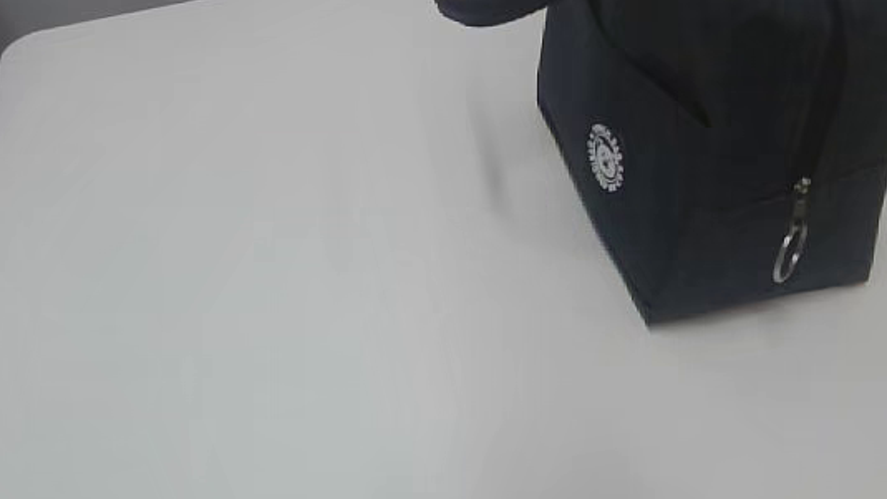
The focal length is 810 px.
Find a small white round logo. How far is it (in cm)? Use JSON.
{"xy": [604, 148], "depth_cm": 41.1}
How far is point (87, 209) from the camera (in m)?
0.544
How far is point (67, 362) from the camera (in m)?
0.467
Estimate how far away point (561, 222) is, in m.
0.483
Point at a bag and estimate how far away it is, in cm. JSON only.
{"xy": [725, 126], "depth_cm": 32.9}
